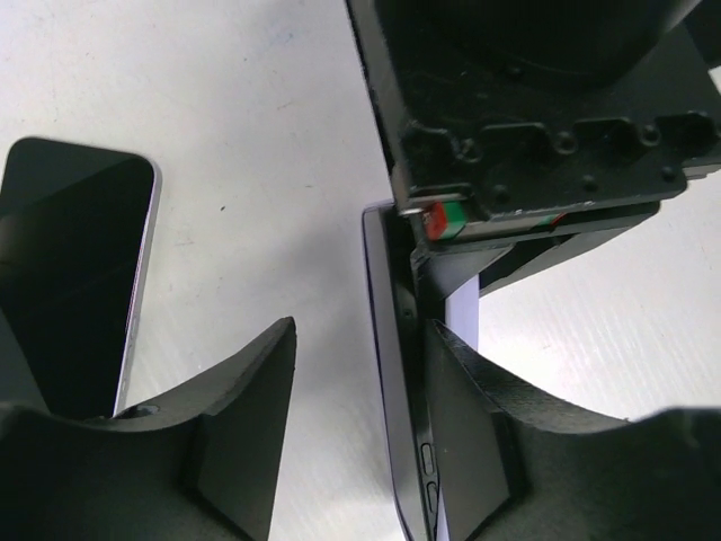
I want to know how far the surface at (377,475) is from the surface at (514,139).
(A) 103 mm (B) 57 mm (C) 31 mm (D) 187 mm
D

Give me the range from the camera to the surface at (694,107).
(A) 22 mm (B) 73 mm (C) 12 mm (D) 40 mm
B

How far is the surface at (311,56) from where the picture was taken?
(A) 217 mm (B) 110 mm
A

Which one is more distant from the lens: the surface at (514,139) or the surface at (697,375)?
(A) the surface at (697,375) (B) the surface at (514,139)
A

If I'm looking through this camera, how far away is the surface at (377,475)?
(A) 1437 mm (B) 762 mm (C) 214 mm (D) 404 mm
C

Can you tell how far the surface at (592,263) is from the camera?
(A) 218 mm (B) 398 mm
A

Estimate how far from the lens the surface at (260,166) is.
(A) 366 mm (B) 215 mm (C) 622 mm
B

